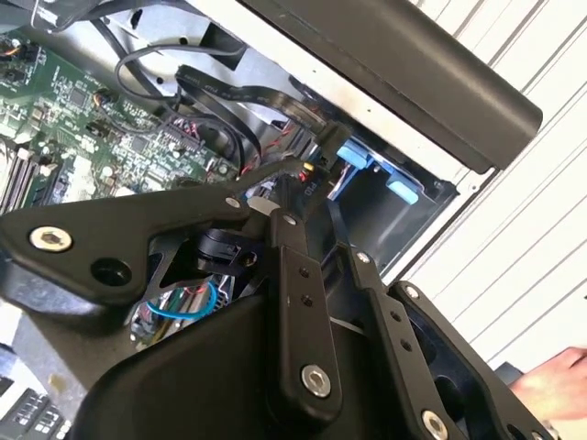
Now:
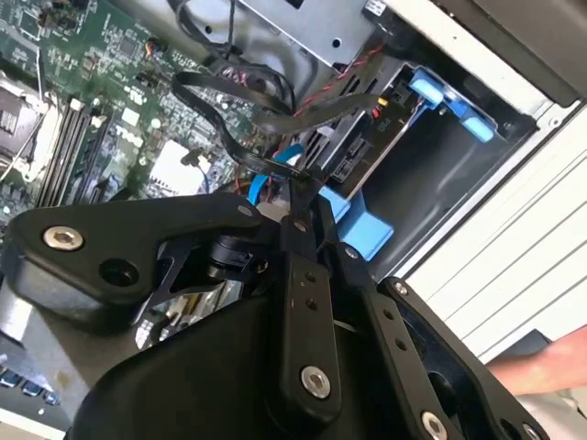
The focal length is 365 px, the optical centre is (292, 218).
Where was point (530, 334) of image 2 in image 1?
[503, 365]
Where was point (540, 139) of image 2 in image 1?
[462, 203]
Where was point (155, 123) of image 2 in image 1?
[107, 171]
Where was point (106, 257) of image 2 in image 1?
on the gripper
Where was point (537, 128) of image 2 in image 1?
[458, 193]
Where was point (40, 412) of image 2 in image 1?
out of view
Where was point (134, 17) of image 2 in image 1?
[84, 70]
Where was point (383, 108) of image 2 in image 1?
[310, 173]
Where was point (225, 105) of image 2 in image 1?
[177, 154]
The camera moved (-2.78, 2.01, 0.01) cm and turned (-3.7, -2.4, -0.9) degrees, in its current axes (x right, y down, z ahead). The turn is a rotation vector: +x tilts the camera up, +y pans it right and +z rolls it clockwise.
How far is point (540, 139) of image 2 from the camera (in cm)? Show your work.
In image 1: (462, 203)
Lens distortion: small
Corrected for the turn = (462, 203) rotated by (3.7, 2.4, 0.9) degrees = (482, 182)
Parallax in x = 482 - 540 = -58 px
Pixels from centre = 482 - 292 = 190 px
Depth = (focal length * move right - pixels from centre * move ahead) / parallax = (365 * (-2.78) - 190 * 0.01) / (-58) = (-1014.7 - 1.9) / (-58) = -1016.6 / (-58) = 17.5 cm
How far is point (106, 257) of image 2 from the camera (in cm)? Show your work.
In image 1: it moves with the camera, so can't triangulate
Estimated depth: about 7.1 cm
